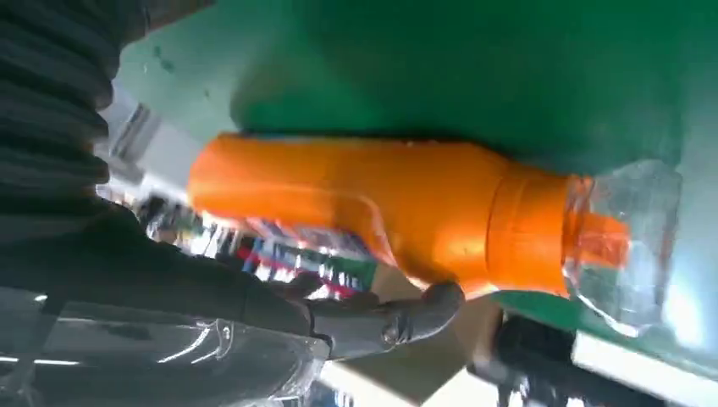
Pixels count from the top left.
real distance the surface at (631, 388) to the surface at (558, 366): 0.11 metres
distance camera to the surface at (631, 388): 0.63 metres
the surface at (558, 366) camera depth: 0.67 metres
